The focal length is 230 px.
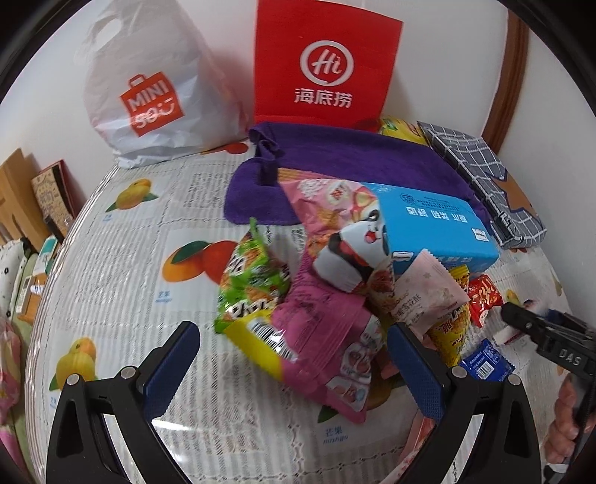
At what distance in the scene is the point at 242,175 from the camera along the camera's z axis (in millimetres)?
225

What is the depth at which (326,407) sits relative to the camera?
13.0 centimetres

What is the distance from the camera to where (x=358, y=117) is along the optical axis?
0.34 m

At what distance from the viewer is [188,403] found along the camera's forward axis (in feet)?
0.41

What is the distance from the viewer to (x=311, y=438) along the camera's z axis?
0.378ft

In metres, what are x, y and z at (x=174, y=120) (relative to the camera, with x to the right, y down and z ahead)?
(-0.177, -0.205, 0.262)

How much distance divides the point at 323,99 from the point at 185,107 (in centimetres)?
21.9

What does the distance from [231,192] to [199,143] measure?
174mm

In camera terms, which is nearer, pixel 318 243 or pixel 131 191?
pixel 318 243

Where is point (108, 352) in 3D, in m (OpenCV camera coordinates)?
(-0.158, 0.079, 0.134)

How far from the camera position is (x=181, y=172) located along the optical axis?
291mm

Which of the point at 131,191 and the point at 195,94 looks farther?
the point at 131,191

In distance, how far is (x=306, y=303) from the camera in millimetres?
125

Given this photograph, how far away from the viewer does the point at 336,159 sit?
1.095ft

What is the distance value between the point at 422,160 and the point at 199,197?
1.274 feet

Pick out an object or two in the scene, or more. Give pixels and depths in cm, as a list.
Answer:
- pink foil bag [328,335]: 11.3 cm

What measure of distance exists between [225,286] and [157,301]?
0.07 meters

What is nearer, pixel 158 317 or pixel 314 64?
pixel 158 317
